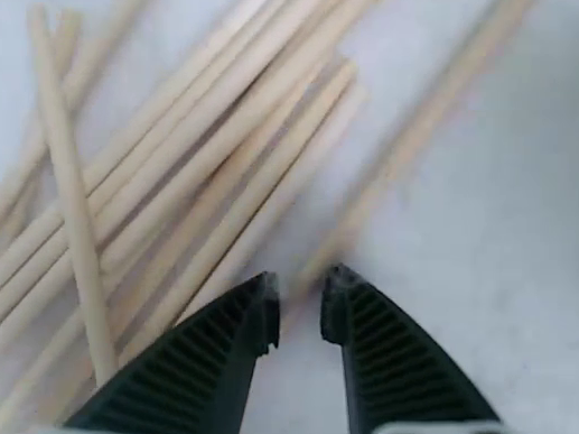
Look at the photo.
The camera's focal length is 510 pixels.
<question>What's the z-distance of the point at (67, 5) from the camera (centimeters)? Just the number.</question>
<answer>15</answer>
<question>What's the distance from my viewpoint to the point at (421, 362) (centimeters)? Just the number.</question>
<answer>10</answer>
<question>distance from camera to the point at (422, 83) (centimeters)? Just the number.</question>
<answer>14</answer>
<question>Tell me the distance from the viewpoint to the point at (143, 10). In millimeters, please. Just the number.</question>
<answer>143</answer>
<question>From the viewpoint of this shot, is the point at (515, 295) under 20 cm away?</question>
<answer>Yes</answer>
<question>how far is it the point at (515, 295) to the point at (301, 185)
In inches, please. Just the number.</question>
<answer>3</answer>
